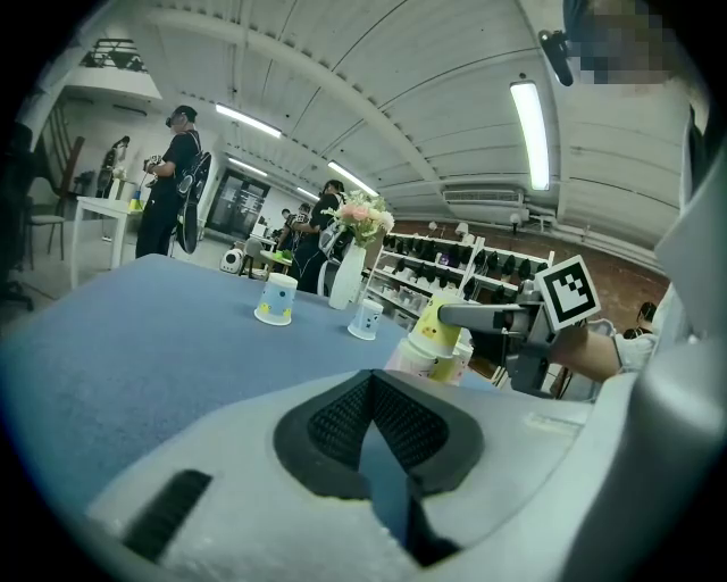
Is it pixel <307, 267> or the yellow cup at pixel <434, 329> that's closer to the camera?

the yellow cup at pixel <434, 329>

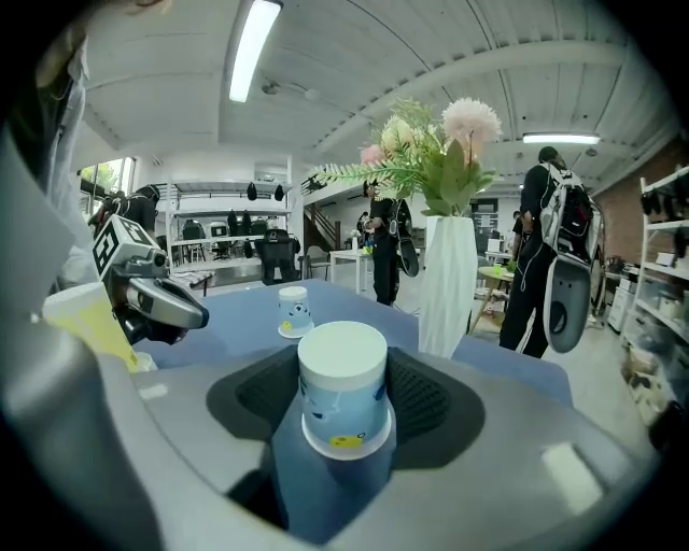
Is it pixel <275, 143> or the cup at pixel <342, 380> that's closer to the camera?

the cup at pixel <342, 380>

